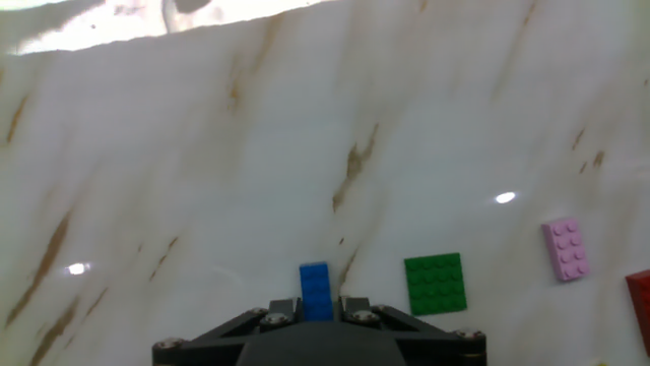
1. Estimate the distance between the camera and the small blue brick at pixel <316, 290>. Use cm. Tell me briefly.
I'd estimate 25.3 cm.
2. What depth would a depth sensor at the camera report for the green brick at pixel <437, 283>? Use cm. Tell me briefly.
That's 26.3 cm.
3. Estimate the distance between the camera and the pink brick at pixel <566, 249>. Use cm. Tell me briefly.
26.0 cm.
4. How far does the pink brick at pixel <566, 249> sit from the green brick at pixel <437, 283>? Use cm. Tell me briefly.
About 7.5 cm.
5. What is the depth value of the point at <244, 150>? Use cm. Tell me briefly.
Looks like 26.3 cm.
